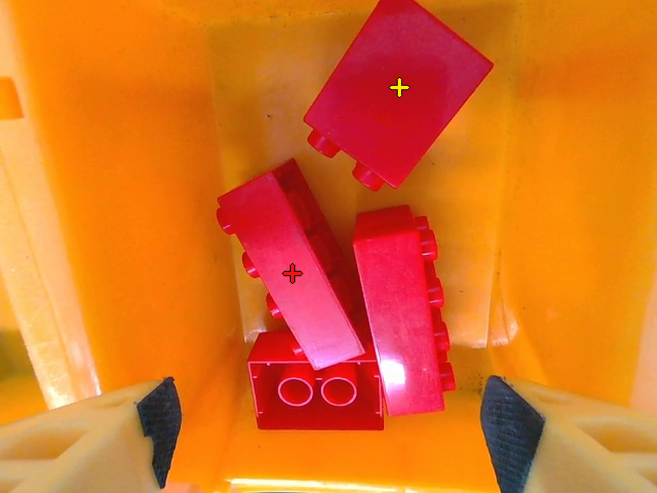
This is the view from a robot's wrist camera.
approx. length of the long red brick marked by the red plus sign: 63 mm
